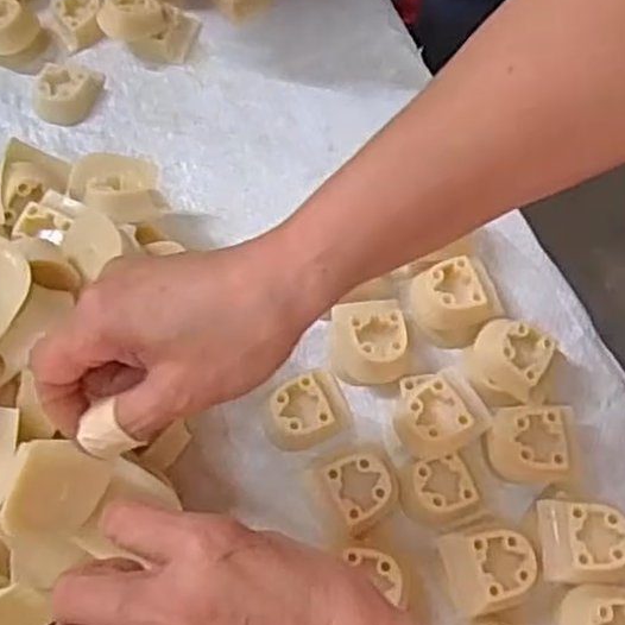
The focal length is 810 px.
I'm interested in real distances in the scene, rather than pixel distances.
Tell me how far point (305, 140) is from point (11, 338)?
243 millimetres

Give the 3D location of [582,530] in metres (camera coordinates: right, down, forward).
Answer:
(0.130, 0.105, 0.404)

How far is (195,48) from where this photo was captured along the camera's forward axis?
21.10 inches

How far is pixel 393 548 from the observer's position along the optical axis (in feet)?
1.416

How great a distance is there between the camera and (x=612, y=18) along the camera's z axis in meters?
0.257

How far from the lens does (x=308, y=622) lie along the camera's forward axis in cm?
28.2

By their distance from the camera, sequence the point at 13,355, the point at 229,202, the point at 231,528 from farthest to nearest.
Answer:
1. the point at 229,202
2. the point at 13,355
3. the point at 231,528

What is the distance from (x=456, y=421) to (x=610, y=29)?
0.723ft

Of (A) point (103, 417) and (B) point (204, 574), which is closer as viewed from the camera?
(B) point (204, 574)

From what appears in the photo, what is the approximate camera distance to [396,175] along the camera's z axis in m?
0.282

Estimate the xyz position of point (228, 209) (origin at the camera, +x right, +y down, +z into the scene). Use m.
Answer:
(-0.052, -0.064, 0.495)

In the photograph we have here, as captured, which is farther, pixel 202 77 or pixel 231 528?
pixel 202 77

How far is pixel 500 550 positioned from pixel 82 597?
0.210 meters

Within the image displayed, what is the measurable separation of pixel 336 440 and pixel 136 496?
0.435 ft

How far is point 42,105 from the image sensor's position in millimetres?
505

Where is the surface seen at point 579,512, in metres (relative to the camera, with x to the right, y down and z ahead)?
(0.130, 0.097, 0.407)

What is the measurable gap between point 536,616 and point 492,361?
13.0cm

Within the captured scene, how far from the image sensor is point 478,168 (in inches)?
10.95

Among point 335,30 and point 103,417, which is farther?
point 335,30

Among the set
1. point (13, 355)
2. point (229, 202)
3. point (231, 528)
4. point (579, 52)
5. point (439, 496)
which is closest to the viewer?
point (579, 52)

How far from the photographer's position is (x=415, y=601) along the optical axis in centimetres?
42.1

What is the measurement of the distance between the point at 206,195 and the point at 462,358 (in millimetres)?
184

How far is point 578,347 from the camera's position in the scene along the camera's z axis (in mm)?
468
